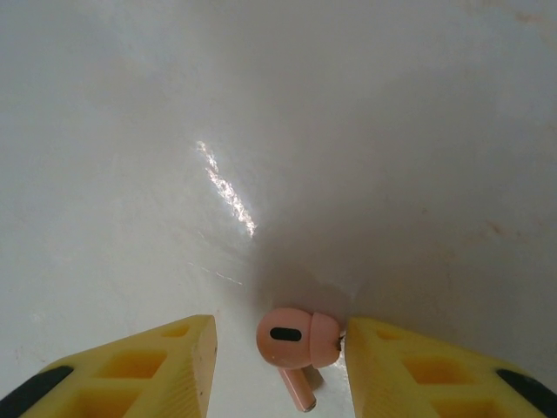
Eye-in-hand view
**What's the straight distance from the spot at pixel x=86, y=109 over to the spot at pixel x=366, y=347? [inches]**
~4.2 inches.

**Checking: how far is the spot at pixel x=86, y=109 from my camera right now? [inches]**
~4.2 inches.

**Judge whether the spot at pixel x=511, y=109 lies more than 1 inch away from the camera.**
Yep.

